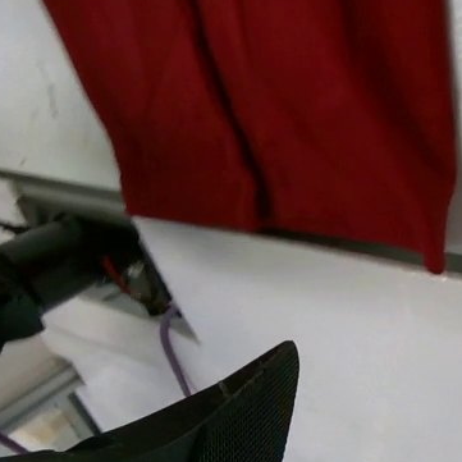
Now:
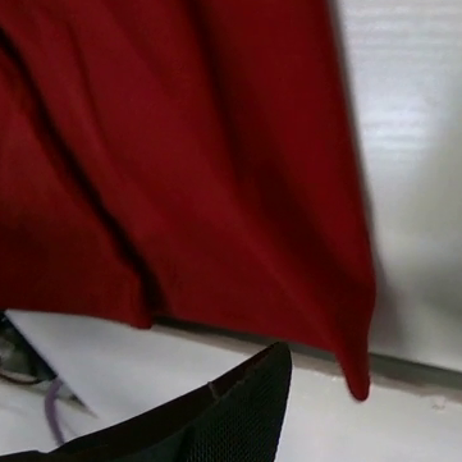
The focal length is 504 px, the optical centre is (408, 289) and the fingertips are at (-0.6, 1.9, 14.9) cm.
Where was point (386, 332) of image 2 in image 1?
out of view
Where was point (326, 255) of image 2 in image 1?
[417, 135]
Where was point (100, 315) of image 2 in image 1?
[219, 225]
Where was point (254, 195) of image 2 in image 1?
[361, 77]
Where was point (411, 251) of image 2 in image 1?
out of view
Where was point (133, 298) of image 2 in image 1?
[248, 206]
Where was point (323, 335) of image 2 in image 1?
[407, 227]
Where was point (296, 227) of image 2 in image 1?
[393, 107]
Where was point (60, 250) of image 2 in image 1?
[195, 164]
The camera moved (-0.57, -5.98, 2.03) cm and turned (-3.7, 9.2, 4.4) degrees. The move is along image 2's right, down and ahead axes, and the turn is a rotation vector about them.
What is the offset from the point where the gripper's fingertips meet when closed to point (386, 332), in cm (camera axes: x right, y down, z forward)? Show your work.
Same point in image 1: out of view, so can't triangulate
Estimated depth ≈ 19.8 cm
Right of the camera = (x - centre x) × depth / focal length = (386 - 408) × 19.8 / 504 = -0.9 cm
Down from the camera = (y - centre y) × depth / focal length = (332 - 289) × 19.8 / 504 = 1.7 cm
From the fingertips = (right, down, depth) - fingertips = (-0.9, 1.7, 19.8) - (-0.6, 1.9, 14.9) = (-0.3, -0.2, 4.9) cm
Is that point where the fingertips would close? no
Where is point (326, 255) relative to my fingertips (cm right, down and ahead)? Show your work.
Same point in image 1: (417, 135)
Lens distortion: small
Without the rotation = (417, 135) rotated by (3.7, -9.2, -4.4) degrees = (321, 99)
Shift in y = 99 - 255 = -156 px
Pixels from centre = 99 - 289 = -190 px
Depth = (focal length × move down - pixels from centre × move ahead) / shift = (504 × (-5.98) - (-190) × 2.03) / (-156) = (-3013.92 - (-385.7)) / (-156) = -2628.22 / (-156) = 16.8 cm
Right of the camera = (x - centre x) × depth / focal length = (326 - 408) × 16.8 / 504 = -2.7 cm
Down from the camera = (y - centre y) × depth / focal length = (255 - 289) × 16.8 / 504 = -1.1 cm
From the fingertips = (right, down, depth) - fingertips = (-2.7, -1.1, 16.8) - (-0.6, 1.9, 14.9) = (-2.1, -3.0, 1.9) cm
Is that point where the fingertips would close? no
